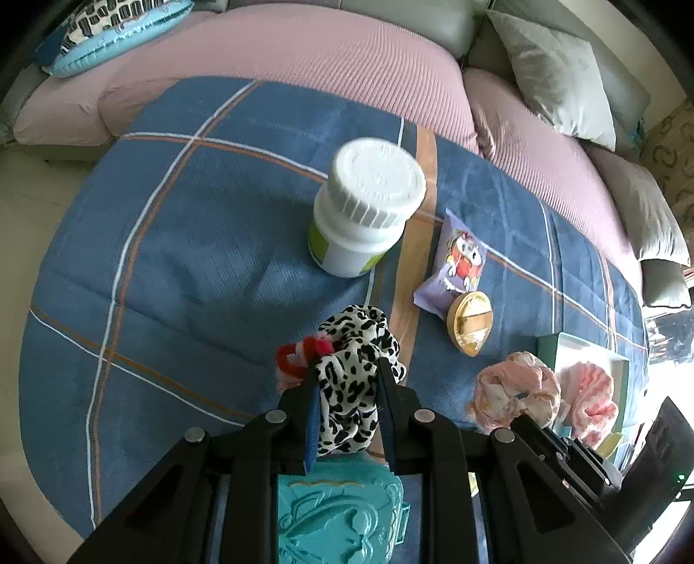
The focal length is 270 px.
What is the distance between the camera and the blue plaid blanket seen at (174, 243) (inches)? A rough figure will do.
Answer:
That's 7 inches.
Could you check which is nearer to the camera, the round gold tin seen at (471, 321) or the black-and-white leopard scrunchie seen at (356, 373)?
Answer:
the black-and-white leopard scrunchie
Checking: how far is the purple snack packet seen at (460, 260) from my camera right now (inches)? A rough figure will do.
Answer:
That's 8 inches.
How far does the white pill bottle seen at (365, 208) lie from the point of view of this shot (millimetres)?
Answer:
Estimated at 119 millimetres.
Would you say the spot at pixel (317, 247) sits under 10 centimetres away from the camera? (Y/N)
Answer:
N.
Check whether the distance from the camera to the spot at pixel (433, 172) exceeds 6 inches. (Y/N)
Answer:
Y.
